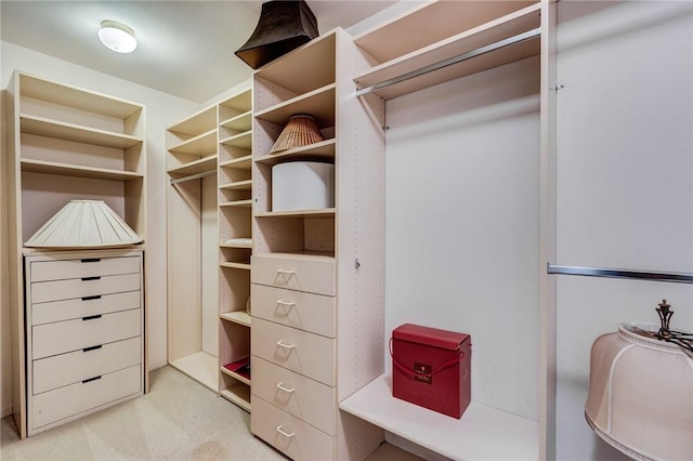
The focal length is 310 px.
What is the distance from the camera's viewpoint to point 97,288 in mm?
2184

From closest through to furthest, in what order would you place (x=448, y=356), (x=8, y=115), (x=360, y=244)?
(x=448, y=356) < (x=360, y=244) < (x=8, y=115)

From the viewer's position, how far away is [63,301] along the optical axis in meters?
2.04

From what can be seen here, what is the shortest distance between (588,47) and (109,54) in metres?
2.92

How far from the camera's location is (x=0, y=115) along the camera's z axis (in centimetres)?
210

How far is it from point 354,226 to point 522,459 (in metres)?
1.13

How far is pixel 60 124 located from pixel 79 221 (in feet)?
2.13

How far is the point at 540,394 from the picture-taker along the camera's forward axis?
105cm

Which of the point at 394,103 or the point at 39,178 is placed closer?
the point at 394,103

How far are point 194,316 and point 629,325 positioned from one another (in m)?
3.23

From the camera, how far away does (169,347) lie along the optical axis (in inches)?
115

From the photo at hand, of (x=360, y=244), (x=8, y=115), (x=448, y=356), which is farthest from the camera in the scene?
(x=8, y=115)

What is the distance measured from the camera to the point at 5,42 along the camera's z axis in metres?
2.12

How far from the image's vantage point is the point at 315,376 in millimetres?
1545

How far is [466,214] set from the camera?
1536mm

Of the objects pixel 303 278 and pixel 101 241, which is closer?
pixel 303 278

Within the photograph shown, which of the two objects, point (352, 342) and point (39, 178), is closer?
point (352, 342)

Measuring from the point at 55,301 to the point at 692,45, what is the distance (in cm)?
333

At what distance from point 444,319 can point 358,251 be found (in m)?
0.56

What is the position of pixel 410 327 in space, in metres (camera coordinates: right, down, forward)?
(0.33, 0.49, 1.59)

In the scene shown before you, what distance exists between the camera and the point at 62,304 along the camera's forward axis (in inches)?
80.0

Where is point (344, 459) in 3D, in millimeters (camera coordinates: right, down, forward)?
(-8, 1127, 1538)

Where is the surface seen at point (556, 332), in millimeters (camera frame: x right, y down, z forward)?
(841, 411, 1254)
